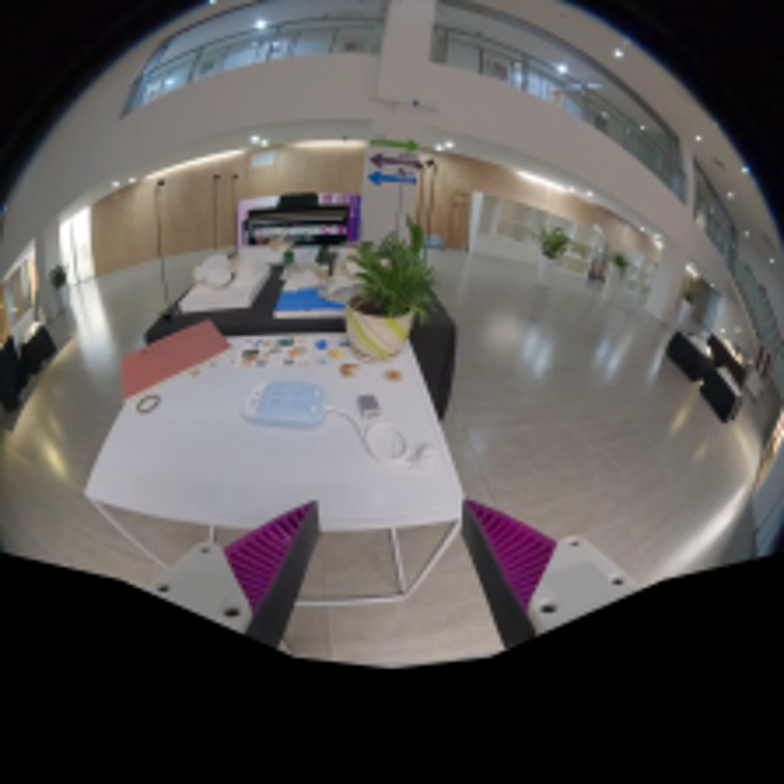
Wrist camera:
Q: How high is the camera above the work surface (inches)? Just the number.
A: 18.3
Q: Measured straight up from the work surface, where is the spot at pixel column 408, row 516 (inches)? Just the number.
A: 0.0
